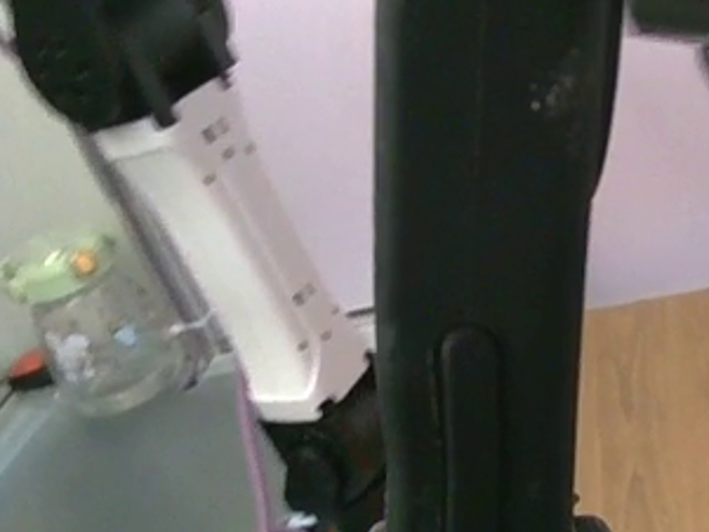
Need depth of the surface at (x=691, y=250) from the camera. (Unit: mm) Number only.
804

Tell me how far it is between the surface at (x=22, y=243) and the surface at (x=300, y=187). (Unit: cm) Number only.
28.5

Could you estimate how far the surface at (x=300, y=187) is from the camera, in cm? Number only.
87.5

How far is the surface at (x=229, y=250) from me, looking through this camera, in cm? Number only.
50.5

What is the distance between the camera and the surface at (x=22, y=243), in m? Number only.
0.946

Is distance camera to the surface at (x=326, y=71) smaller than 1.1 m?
yes

